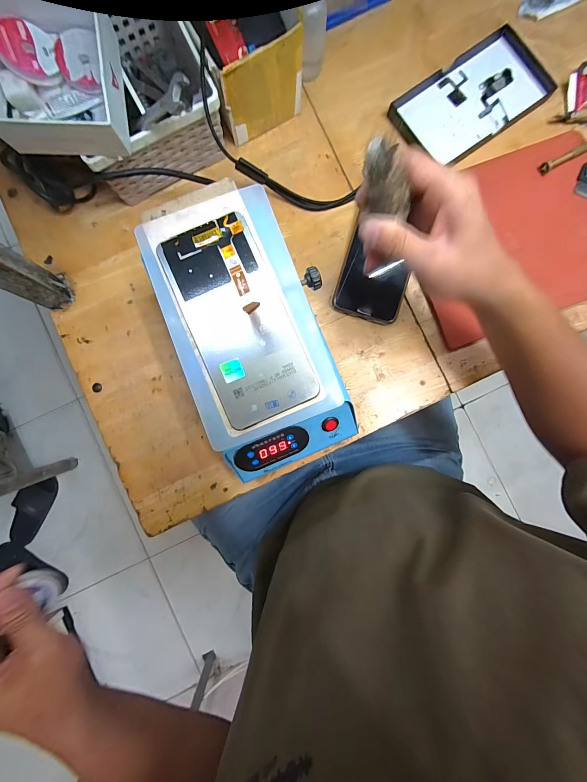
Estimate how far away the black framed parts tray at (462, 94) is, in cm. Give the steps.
Edge pixels: (405, 142), (533, 53)
Real size ≈ 19.3 cm
Apparent size = √((533 - 405)² + (142 - 53)²) = 156 px
Focal length ≈ 310 px
Depth = focal length × real size / apparent size = 310 × 19.3 / 156 = 38.4 cm
